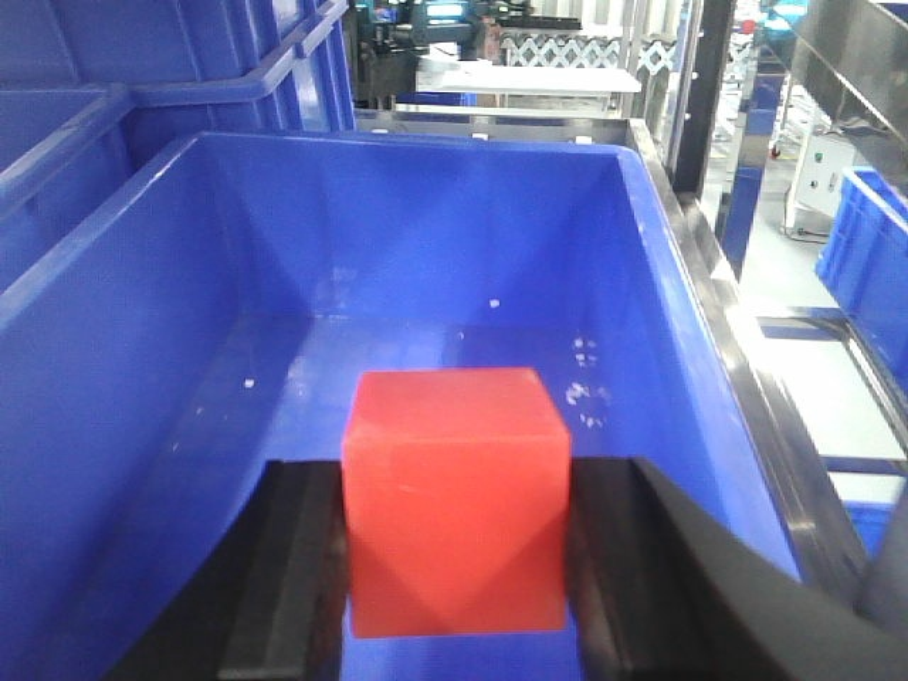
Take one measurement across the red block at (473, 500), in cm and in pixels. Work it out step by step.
True size ≈ 3.4 cm
Edge pixels: (343, 505), (567, 498)
Apparent size = √((567 − 343)² + (505 − 498)²) = 224 px
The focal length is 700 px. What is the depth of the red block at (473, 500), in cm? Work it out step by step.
Depth = focal length × true size ÷ apparent size = 700 × 3.4 ÷ 224 = 10.6 cm
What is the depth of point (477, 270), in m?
0.592
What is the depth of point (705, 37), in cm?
81.5
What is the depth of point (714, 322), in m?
0.625
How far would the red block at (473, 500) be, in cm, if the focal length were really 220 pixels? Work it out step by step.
Depth = focal length × true size ÷ apparent size = 220 × 3.4 ÷ 224 = 3.3 cm
